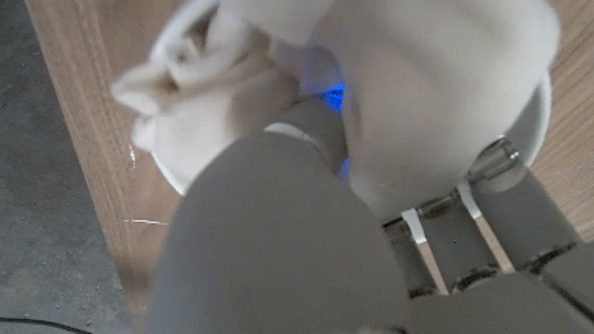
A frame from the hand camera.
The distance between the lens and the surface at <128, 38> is 17.2cm.
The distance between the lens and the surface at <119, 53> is 17.8cm.
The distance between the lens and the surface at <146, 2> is 15.8cm.
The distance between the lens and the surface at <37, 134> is 81.2cm.
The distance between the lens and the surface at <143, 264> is 37.4cm.
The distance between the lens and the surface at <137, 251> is 34.7cm.
